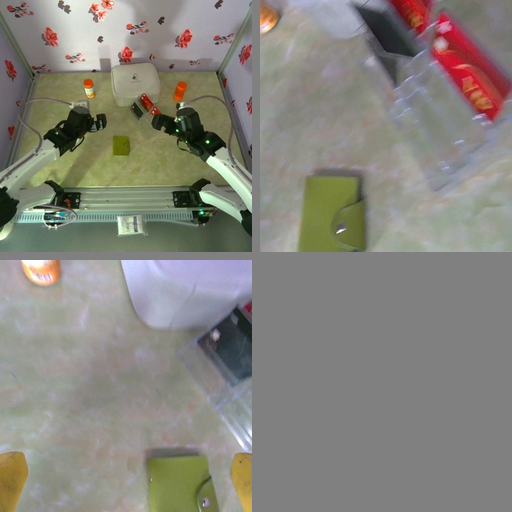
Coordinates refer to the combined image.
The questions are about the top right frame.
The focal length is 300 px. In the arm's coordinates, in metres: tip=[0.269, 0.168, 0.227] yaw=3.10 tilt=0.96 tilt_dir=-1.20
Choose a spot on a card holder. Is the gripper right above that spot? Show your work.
Card holder: at (331, 224)
Where the gripper would land: (504, 215)
Error right in the image ≈ -0.176 m
Error up in the image ≈ -0.003 m
Image right, in the arm's axes = (cos(yaw), sin(yaw)) = (cos(3.10), sin(3.10)) = (-0.999, 0.042)
Image up, in the arm's axes = (-sin(yaw), cos(yaw)) = (-0.042, -0.999)
Move = error right · image right + error up · image up = -0.176 · (-0.999, 0.042) + (-0.003) · (-0.042, -0.999) = (0.176, -0.004) m
New position = tip + move = (0.269, 0.168) + (0.176, -0.004) = (0.445, 0.164) m
Distance to move = √(0.176² + (-0.004)²) = 0.176 m
Lined up (within 0.02 m)? 0.176 ≥ 0.02, so no
